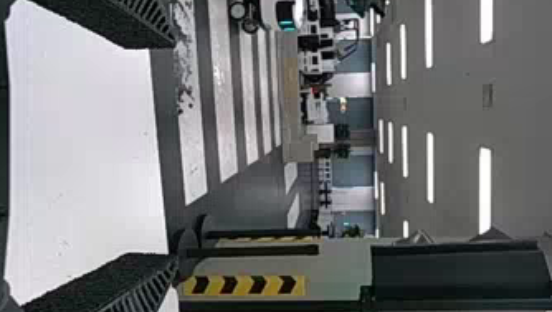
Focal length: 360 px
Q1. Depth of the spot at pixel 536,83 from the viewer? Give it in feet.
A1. Estimated at 9.1 feet.

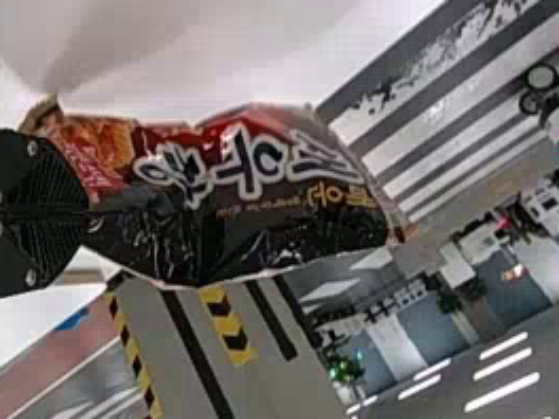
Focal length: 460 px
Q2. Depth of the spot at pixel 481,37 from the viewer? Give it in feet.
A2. Estimated at 8.0 feet.

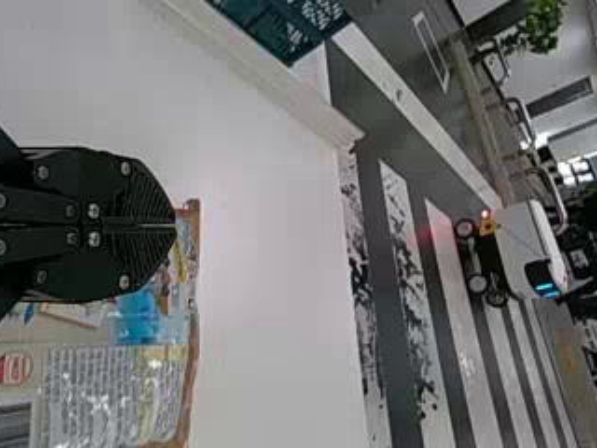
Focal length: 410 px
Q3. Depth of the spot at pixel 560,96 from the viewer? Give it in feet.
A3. Estimated at 31.4 feet.

